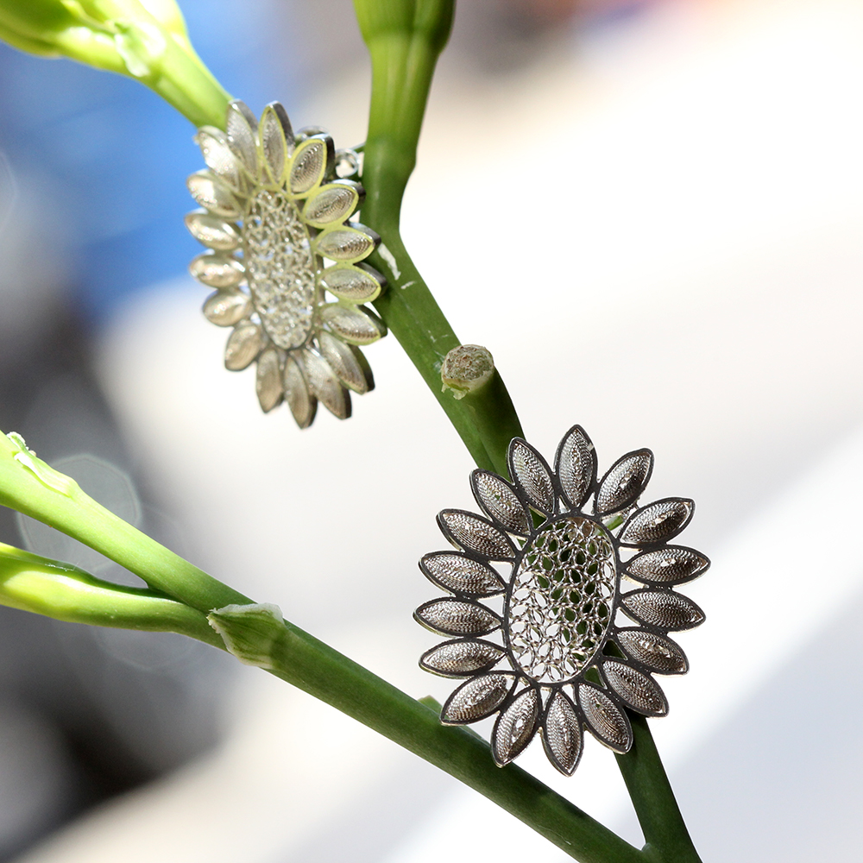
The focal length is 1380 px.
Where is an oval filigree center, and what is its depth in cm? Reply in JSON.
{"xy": [561, 600], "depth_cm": 14.5}
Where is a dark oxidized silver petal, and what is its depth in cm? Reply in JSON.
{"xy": [456, 617], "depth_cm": 14.4}
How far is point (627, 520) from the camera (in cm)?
14.4
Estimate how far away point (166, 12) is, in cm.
17.5
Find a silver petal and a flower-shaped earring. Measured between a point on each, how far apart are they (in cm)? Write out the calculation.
Silver petal: pixel (563, 733), depth: about 14.4 cm
Flower-shaped earring: pixel (562, 601), depth: about 14.5 cm
Gap in the image plane: about 1.4 cm
Depth gap = 14.5 - 14.4 = 0.1 cm
Straight-line distance = sqrt(gap in the image plane^2 + depth gap^2) = sqrt(1.4^2 + 0.1^2) = 1.4 cm
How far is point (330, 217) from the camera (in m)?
0.161
